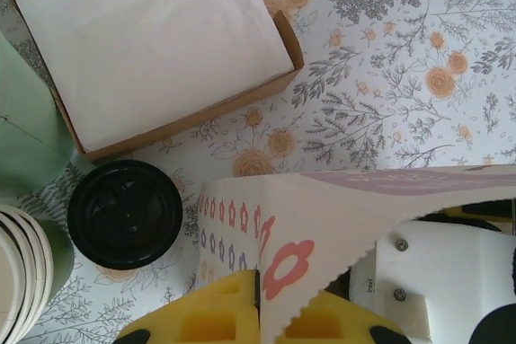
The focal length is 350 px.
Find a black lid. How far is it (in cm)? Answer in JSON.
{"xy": [125, 207], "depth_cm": 30.5}
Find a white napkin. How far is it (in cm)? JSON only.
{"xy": [151, 32], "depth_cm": 30.8}
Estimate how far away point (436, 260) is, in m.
0.142
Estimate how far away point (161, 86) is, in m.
0.300
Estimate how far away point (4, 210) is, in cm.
18.8
